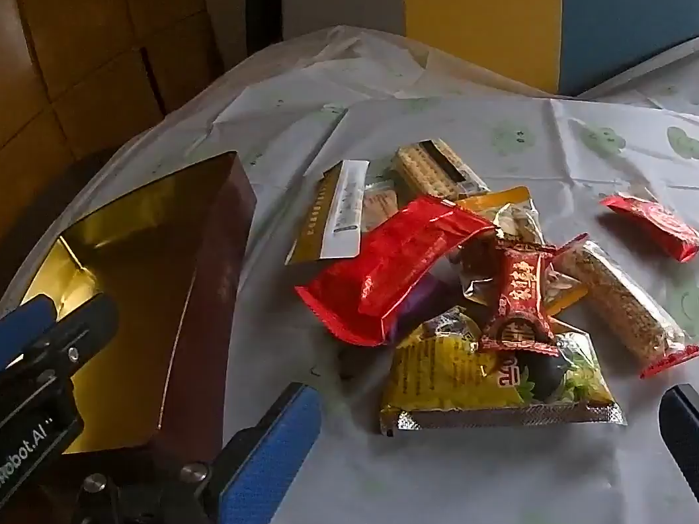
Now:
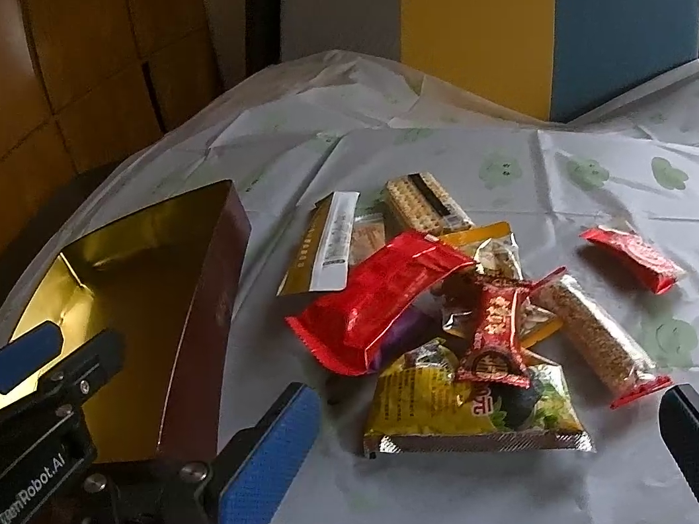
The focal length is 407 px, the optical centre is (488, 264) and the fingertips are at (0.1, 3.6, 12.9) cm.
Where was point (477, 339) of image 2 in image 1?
[501, 305]
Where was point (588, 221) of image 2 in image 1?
[607, 189]
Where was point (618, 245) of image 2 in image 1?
[640, 211]
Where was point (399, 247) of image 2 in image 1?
[414, 211]
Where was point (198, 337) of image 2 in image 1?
[199, 316]
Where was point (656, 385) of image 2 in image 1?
[685, 354]
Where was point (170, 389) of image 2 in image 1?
[171, 371]
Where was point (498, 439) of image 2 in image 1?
[524, 412]
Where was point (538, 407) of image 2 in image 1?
[567, 377]
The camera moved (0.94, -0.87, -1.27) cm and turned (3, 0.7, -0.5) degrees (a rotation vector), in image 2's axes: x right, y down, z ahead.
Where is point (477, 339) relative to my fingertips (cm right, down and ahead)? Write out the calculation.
Same point in image 1: (501, 305)
Lens distortion: small
With the camera's turn undone = (501, 305) rotated by (-3, -0.7, 0.5) degrees = (496, 327)
Disparity in x = 496 - 477 = 19 px
Pixels from centre = 496 - 488 = 8 px
Depth = (focal length × move right - pixels from centre × move ahead) / disparity = (407 × 0.94 - 8 × (-1.27)) / 19 = (382.58 - (-10.16)) / 19 = 392.74 / 19 = 20.7 cm
Right of the camera = (x - centre x) × depth / focal length = (477 - 488) × 20.7 / 407 = -0.6 cm
Down from the camera = (y - centre y) × depth / focal length = (339 - 264) × 20.7 / 407 = 3.8 cm
From the fingertips = (right, down, depth) - fingertips = (-0.6, 3.8, 20.7) - (0.1, 3.6, 12.9) = (-0.7, 0.2, 7.8) cm
Would the fingertips close on that exact spot? no
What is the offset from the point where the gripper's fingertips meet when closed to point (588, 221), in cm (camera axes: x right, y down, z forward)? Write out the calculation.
Same point in image 1: (607, 189)
Lens distortion: too large to triangulate
Depth by eye ≈ 35.7 cm
Right of the camera ≈ 9.0 cm
Down from the camera ≈ -3.9 cm
From the fingertips = (right, down, depth) - fingertips = (9.0, -3.9, 35.7) - (0.1, 3.6, 12.9) = (8.9, -7.5, 22.8) cm
Would the fingertips close on that exact spot? no
